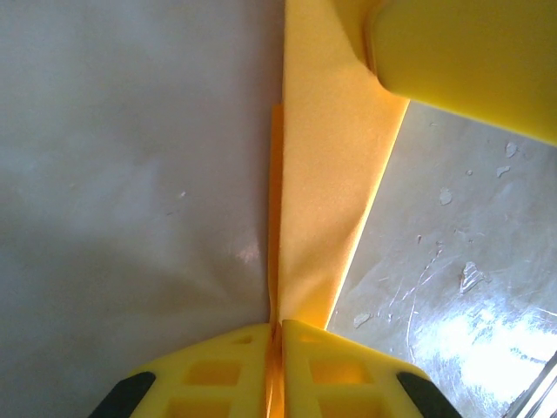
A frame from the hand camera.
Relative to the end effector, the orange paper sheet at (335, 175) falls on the right.
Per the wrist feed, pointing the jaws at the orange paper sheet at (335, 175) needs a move up.
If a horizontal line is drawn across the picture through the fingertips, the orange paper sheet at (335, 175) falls above it.
